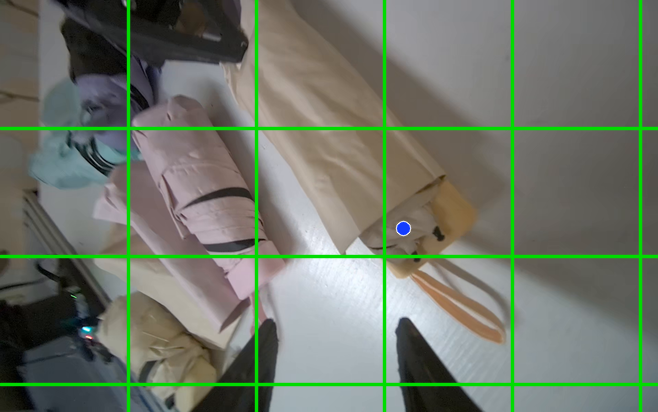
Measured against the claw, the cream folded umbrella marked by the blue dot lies right.
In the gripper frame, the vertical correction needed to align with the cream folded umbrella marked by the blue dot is three centimetres up.
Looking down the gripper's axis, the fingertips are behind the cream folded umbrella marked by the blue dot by three centimetres.
